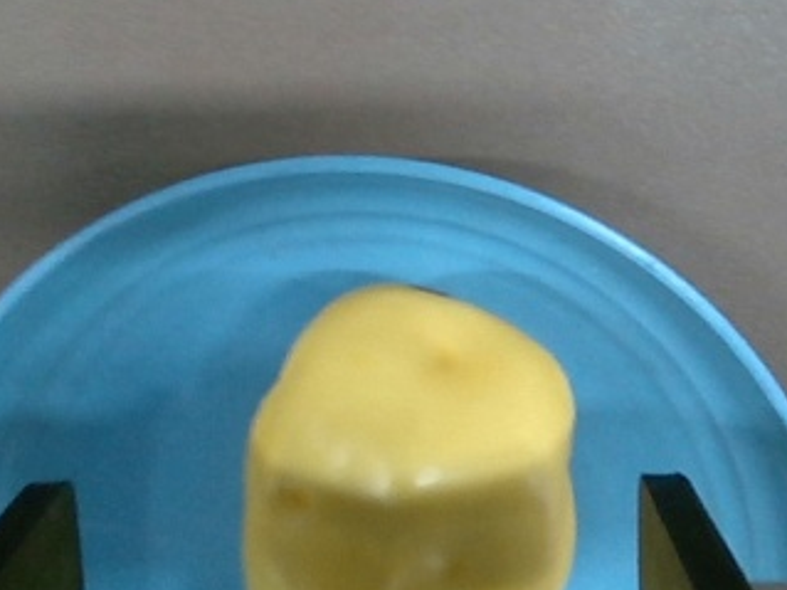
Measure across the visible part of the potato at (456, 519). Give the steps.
Physical size ≈ 5.8 cm
Edge pixels: (245, 519), (576, 519)
Size in the image = 576 − 245 = 331 px
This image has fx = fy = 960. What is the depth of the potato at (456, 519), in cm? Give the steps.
Depth = focal length × physical size / size in the image = 960 × 5.8 / 331 = 16.8 cm
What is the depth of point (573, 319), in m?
0.189
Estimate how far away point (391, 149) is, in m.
0.201
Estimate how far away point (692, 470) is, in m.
0.192
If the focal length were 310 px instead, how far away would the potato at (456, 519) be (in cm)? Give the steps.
Depth = focal length × physical size / size in the image = 310 × 5.8 / 331 = 5.4 cm
